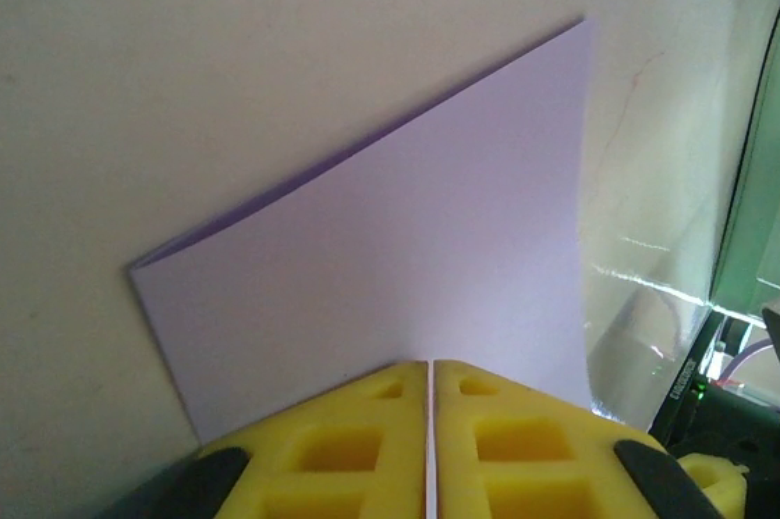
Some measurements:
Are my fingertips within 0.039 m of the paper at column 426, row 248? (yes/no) yes
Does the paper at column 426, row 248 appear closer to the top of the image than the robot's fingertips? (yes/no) yes
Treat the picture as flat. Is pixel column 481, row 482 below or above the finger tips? below
